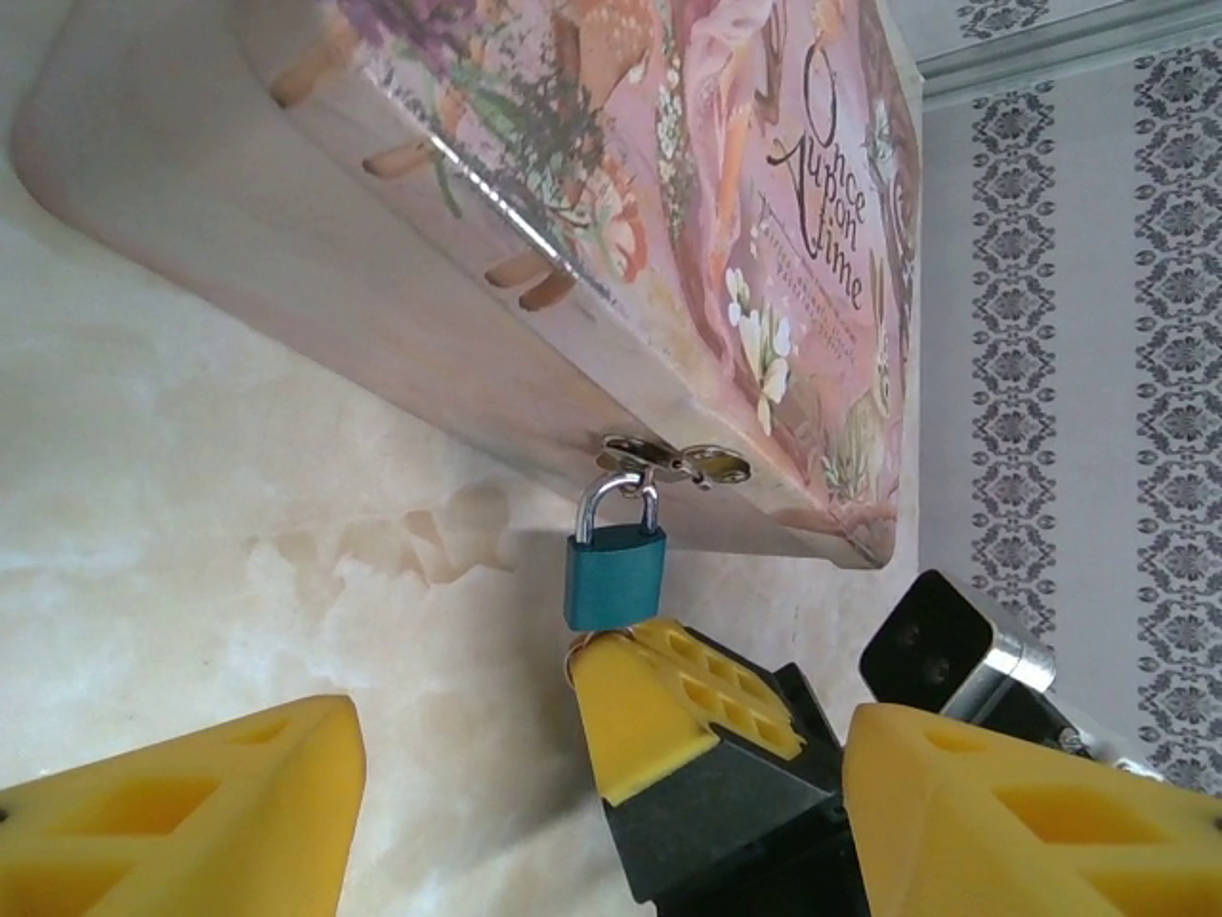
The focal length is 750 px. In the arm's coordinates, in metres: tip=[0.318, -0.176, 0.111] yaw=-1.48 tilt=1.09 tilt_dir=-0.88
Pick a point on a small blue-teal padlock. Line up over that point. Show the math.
Small blue-teal padlock: pixel (617, 562)
Going straight down, the gripper lands at: (184, 655)
Offset right in the image ≈ 0.076 m
Offset up in the image ≈ 0.017 m
Image right, in the arm's axes = (cos(yaw), sin(yaw)) = (cos(-1.48), sin(-1.48)) = (0.091, -0.996)
Image up, in the arm's axes = (-sin(yaw), cos(yaw)) = (0.996, 0.091)
Move = offset right × image right + offset up × image up = 0.076 × (0.091, -0.996) + 0.017 × (0.996, 0.091) = (0.024, -0.074) m
Goal = tip + move = (0.318, -0.176) + (0.024, -0.074) = (0.342, -0.250) m
Distance to move = √(0.024² + (-0.074)²) = 0.078 m
Already lined up (within 0.02 m)? 0.078 ≥ 0.02, so no
